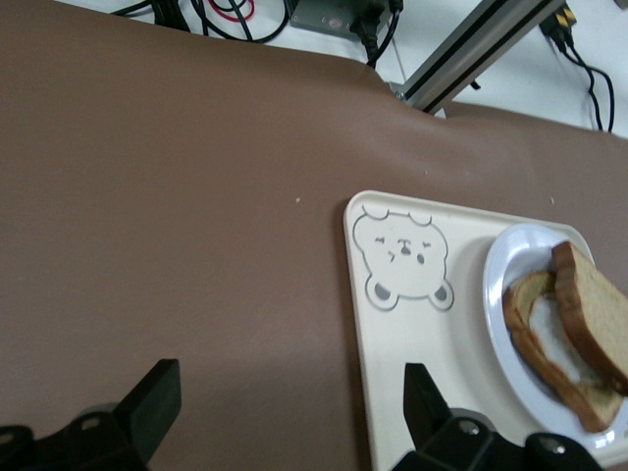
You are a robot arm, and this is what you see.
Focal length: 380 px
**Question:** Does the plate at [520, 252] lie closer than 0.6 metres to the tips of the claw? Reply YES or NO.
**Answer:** YES

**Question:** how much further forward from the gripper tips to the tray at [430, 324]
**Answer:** ~18.7 centimetres

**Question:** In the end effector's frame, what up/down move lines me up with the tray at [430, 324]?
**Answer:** 3.3 centimetres down

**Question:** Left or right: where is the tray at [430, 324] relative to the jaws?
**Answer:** right

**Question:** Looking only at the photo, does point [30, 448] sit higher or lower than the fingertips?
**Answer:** lower

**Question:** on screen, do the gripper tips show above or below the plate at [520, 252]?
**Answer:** below

